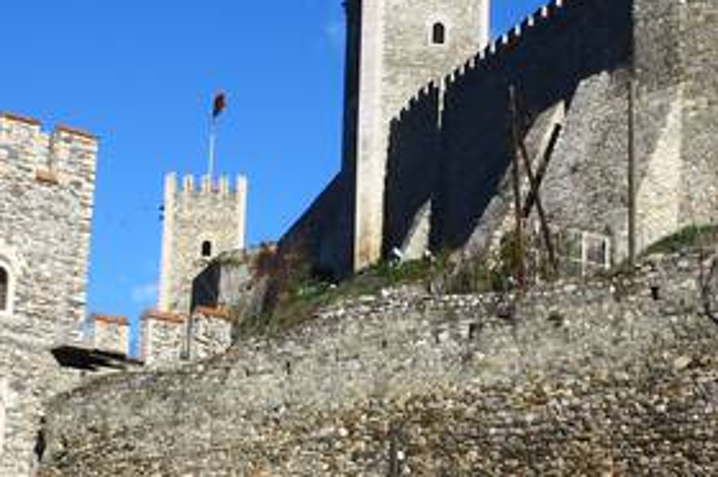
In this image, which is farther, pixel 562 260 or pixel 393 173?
pixel 393 173

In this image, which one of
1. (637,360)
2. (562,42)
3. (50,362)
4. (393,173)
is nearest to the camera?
(637,360)

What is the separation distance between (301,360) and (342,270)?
30.4 meters

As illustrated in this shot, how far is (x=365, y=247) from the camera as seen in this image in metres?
60.7

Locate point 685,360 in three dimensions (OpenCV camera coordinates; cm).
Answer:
(476, 177, 2676)

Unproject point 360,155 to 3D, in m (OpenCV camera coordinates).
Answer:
(0.04, -2.79, 61.51)

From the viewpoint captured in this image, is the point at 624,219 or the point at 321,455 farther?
the point at 624,219

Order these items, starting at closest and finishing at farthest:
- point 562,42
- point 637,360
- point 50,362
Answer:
point 637,360
point 50,362
point 562,42

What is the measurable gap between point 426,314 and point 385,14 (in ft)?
110

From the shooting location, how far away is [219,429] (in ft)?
109

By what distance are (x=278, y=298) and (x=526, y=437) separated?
36.9m

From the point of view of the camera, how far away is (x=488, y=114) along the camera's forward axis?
5337 centimetres

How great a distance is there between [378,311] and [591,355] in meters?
4.55

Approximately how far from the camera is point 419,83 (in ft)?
204

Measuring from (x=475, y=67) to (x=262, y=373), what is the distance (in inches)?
958

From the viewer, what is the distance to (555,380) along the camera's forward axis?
28.3m

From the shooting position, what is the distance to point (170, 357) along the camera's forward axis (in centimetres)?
3815

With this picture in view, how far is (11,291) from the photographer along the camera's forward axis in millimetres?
37170

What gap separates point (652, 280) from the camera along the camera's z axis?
27.7 metres

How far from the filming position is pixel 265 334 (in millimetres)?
33556

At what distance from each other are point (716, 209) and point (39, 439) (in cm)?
1516

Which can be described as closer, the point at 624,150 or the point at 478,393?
the point at 478,393

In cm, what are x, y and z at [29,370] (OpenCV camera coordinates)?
(-659, 264, 3706)
